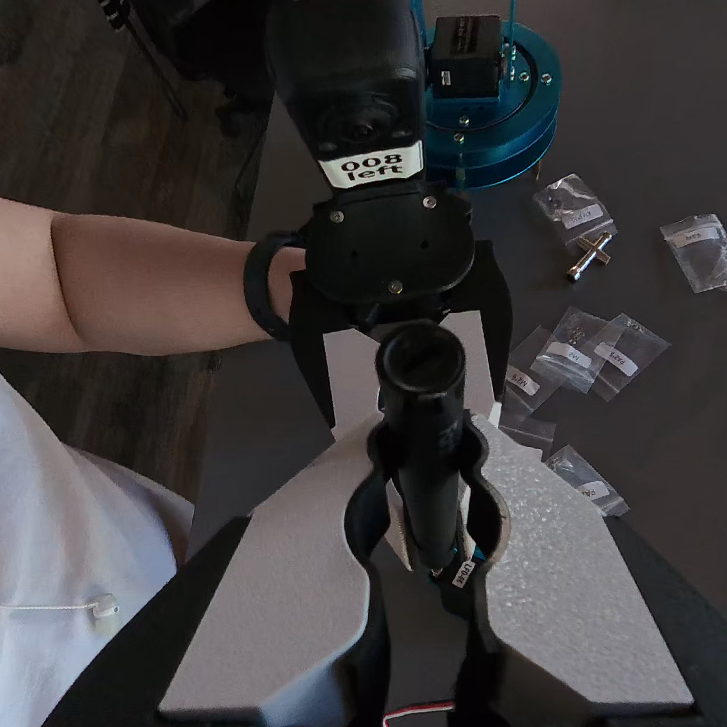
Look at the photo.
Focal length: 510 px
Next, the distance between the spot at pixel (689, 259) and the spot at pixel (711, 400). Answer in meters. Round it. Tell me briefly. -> About 0.11 meters, straight-line.
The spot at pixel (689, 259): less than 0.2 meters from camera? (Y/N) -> N
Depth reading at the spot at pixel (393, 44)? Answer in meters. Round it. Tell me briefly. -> Estimated at 0.16 meters.
